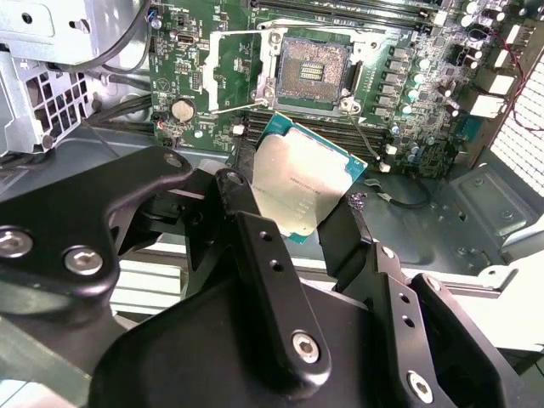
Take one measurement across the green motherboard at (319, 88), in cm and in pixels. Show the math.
Physical size ~ 30.5 cm
Opposite edges: (152, 88), (508, 88)
Size in pixels = 508 - 152 = 356 px
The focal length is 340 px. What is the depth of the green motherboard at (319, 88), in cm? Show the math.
Depth = focal length * physical size / size in pixels = 340 * 30.5 / 356 = 29.1 cm
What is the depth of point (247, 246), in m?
0.08
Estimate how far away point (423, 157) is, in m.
0.34
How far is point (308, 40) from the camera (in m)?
0.28
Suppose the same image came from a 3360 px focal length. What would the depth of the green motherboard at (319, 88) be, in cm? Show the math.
Depth = focal length * physical size / size in pixels = 3360 * 30.5 / 356 = 287.9 cm
